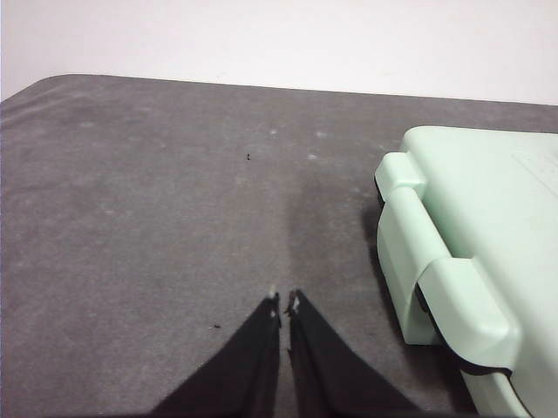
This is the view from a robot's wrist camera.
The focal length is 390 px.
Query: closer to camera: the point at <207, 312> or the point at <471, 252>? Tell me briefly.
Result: The point at <471, 252>, by the look of it.
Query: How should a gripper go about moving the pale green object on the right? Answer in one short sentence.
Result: Grip it gently by the raised part along its left side and move it slowly.
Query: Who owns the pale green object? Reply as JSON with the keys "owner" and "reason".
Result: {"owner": null, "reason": "The photo doesn't show who owns it."}
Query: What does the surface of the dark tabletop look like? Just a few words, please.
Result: Mottled greyish brown with small specks
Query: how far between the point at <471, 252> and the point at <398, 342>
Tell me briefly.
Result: It's about 8.0 cm.
